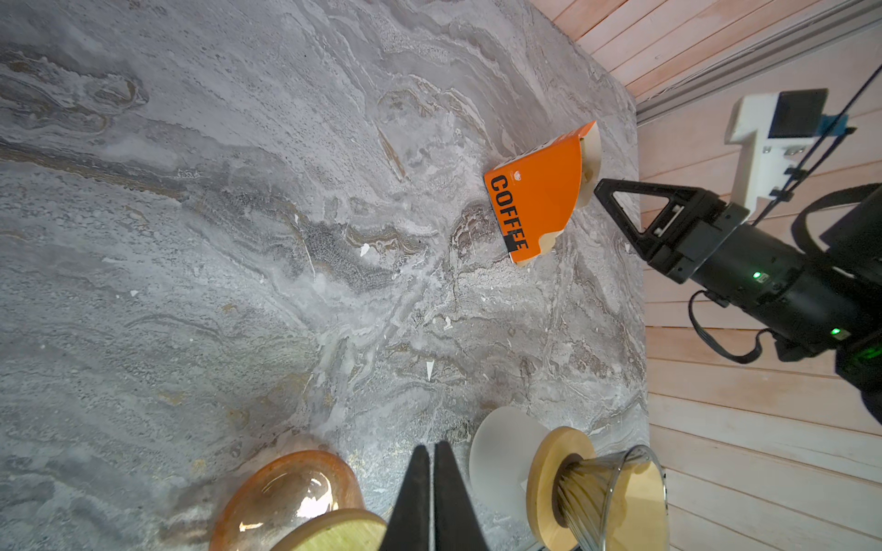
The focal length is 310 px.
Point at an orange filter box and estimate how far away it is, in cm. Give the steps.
Position in the image: (537, 188)
Edge pixels: (533, 149), (568, 220)
Span in the image = √((568 − 533)² + (220 − 149)²) = 79 px
True span ≈ 8.2 cm
Distance = focal length × true span / span in the image = 310 × 8.2 / 79 = 32.2 cm
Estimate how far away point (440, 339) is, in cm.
33.2
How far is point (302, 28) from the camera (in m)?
0.264
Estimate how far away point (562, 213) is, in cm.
34.4
